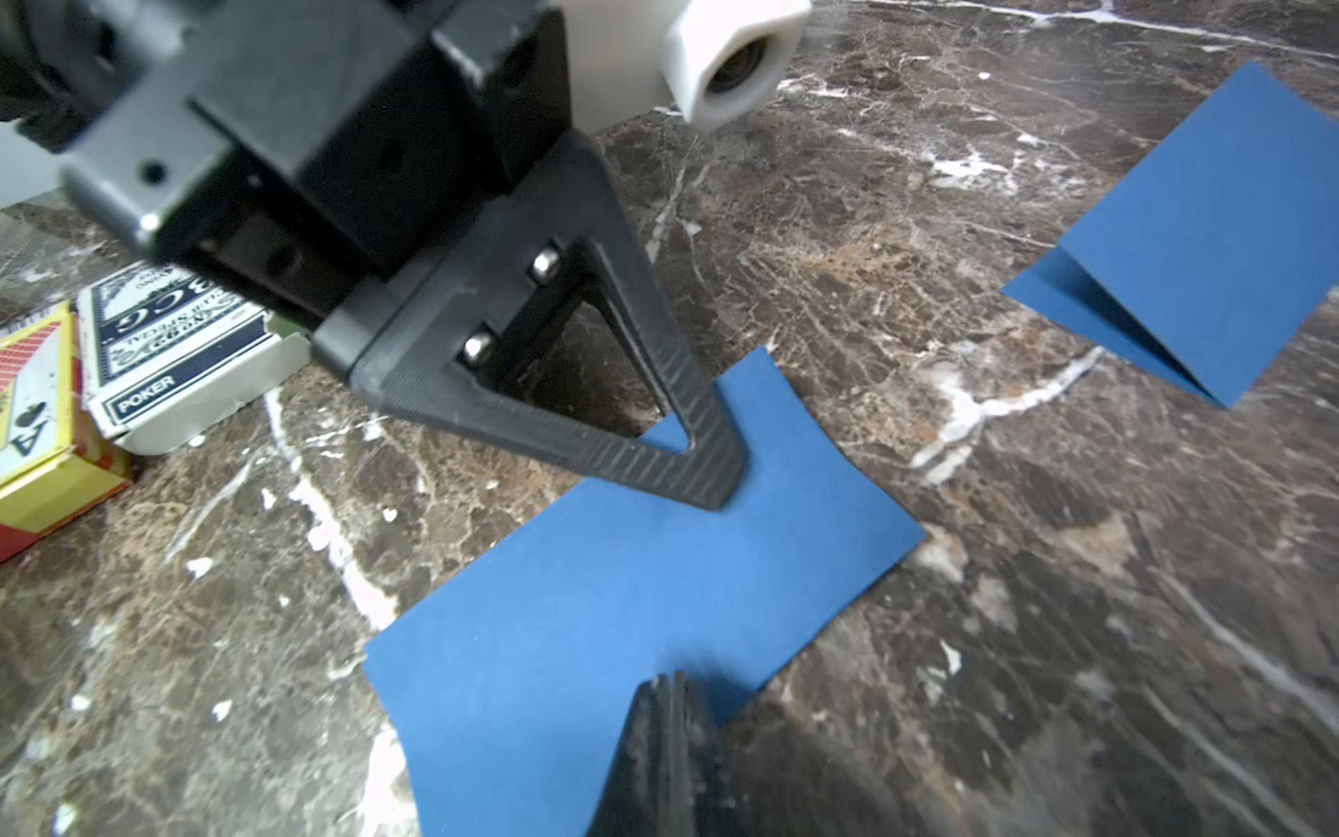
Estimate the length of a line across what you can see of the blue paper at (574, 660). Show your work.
Actual size ≈ 12.1 cm
Endpoints: (413, 787), (838, 452)
Apparent size = √((838 - 413)² + (787 - 452)²) = 541 px
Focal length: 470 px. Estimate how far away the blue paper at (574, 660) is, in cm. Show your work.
Distance = focal length · actual size / apparent size = 470 · 12.1 / 541 = 10.5 cm
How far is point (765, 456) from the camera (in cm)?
12.3
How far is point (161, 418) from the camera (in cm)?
15.8
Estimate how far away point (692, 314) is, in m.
0.167
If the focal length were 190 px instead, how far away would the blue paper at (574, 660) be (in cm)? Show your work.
Distance = focal length · actual size / apparent size = 190 · 12.1 / 541 = 4.2 cm
